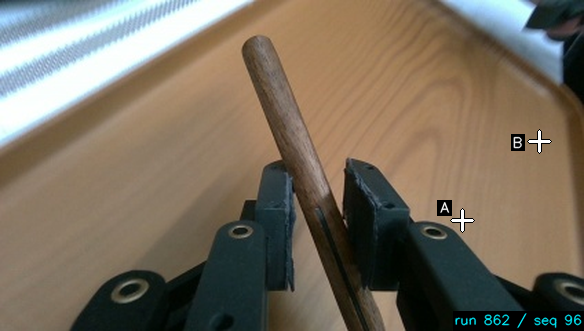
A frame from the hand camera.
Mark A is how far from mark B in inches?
5.4 inches.
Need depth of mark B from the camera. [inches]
9.5 inches.
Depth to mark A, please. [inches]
6.7 inches.
